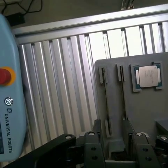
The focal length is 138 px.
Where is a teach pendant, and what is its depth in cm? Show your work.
Location: (2, 88)
Edge pixels: (7, 21), (7, 161)
Size in pixels = 161 - 21 = 140 px
Actual size ≈ 27.8 cm
Depth = focal length · actual size / size in pixels = 138 · 27.8 / 140 = 27.4 cm
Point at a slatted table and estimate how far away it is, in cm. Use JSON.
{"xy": [58, 88], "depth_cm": 30.8}
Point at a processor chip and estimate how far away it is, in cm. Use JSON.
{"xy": [147, 76], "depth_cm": 27.8}
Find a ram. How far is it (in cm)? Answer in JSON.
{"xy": [124, 95], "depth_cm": 28.9}
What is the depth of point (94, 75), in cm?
30.3
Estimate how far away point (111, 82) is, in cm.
29.4
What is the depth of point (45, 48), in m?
0.304
